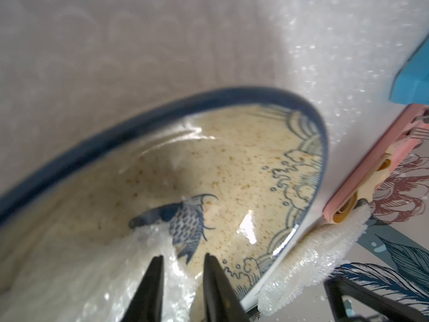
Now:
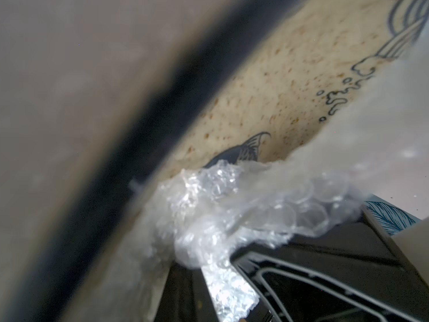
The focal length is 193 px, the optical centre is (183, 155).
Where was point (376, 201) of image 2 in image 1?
[411, 246]
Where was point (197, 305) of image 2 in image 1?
on the gripper
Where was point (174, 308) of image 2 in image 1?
on the gripper
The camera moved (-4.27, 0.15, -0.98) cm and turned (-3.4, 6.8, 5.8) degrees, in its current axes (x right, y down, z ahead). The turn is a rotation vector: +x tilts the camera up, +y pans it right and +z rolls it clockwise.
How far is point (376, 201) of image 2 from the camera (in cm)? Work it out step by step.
Match in image 1: (411, 246)
Lens distortion: small, but non-square pixels can throw off triangulation
Estimated depth ≈ 57.8 cm
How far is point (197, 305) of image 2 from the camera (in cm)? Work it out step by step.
Match in image 1: it moves with the camera, so can't triangulate
Estimated depth ≈ 6.5 cm
